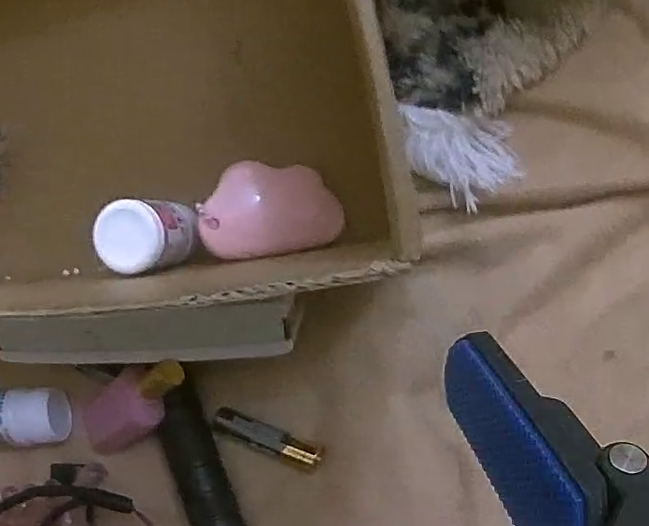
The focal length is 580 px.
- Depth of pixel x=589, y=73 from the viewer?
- roughly 21.4cm
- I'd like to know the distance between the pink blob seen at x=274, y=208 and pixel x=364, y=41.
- roughly 9.5cm
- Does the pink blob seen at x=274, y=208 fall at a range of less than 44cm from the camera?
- yep
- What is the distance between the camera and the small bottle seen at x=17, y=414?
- roughly 20.6cm
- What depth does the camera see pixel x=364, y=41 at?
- roughly 12.6cm
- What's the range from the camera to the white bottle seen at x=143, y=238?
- roughly 19.2cm
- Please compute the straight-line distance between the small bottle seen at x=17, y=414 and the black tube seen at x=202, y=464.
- roughly 8.0cm
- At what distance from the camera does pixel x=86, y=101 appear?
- roughly 24.1cm
